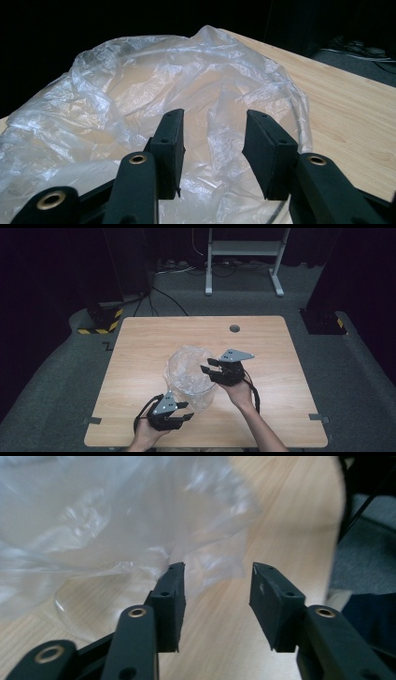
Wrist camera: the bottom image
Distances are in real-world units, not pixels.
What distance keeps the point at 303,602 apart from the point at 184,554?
16.7 centimetres

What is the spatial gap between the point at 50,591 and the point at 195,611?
0.497ft

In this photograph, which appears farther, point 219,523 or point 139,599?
point 219,523

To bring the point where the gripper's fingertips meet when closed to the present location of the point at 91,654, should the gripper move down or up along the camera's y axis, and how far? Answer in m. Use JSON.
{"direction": "down", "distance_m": 0.020}

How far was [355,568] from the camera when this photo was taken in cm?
102.0

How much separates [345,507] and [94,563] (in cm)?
31.6

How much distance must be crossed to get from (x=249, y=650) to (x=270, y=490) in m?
0.256

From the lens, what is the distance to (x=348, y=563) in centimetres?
103.4

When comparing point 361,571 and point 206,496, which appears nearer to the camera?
point 206,496

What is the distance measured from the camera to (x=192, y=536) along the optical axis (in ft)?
0.799

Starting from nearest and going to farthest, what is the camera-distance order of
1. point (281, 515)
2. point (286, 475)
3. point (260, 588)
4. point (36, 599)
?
point (260, 588)
point (36, 599)
point (281, 515)
point (286, 475)

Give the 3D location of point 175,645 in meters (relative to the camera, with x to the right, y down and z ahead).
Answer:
(-0.008, 0.029, 0.075)

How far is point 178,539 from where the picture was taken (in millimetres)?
241

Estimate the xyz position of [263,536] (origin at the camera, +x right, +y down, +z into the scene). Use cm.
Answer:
(8.4, -4.0, 26.0)

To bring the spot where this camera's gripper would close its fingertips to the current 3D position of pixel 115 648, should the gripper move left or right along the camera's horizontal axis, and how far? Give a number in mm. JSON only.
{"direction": "left", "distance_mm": 32}

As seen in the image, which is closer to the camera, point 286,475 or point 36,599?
point 36,599

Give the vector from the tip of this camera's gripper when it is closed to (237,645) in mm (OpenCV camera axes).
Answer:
(25, 62, 65)

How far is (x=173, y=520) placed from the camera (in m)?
0.257

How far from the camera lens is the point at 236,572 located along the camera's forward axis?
0.736 ft

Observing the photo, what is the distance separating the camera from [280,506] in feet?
0.987

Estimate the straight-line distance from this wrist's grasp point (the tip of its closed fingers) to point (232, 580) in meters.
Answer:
0.110

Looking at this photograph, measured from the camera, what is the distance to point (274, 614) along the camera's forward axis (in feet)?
0.253

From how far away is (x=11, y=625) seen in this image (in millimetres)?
185

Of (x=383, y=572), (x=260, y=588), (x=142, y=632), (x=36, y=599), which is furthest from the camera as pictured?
(x=383, y=572)

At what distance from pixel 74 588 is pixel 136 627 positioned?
0.183 m

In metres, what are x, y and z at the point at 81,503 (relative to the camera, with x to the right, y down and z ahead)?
(-0.148, -0.082, 0.257)

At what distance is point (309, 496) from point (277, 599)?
308mm
